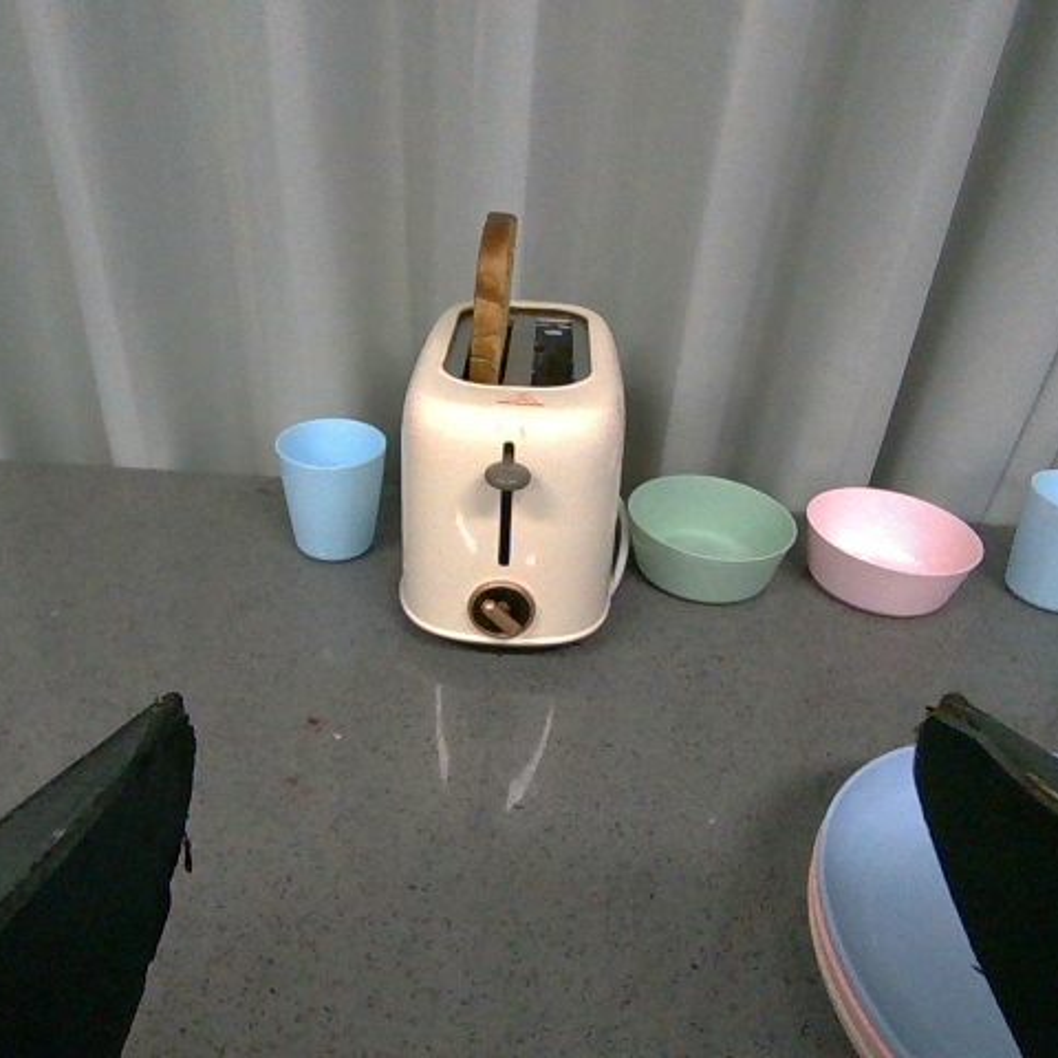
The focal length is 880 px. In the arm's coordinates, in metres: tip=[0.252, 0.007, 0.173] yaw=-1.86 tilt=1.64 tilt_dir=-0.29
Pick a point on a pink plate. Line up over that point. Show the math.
Pink plate: pixel (825, 944)
Spot straight below the gripper: below the image
Gap right in the image: about 0.129 m
Gap up in the image: about 0.144 m
Image right, in the arm's axes = (cos(yaw), sin(yaw)) = (cos(-1.86), sin(-1.86)) = (-0.285, -0.958)
Image up, in the arm's axes = (-sin(yaw), cos(yaw)) = (0.958, -0.285)
Move = gap right * image right + gap up * image up = 0.129 * (-0.285, -0.958) + 0.144 * (0.958, -0.285) = (0.101, -0.165) m
Goal = tip + move = (0.252, 0.007) + (0.101, -0.165) = (0.353, -0.158) m
Length of the move = sqrt(0.101^2 + (-0.165)^2) = 0.193 m
Lined up to begin with (within 0.02 m)? 0.193 >= 0.02, so no
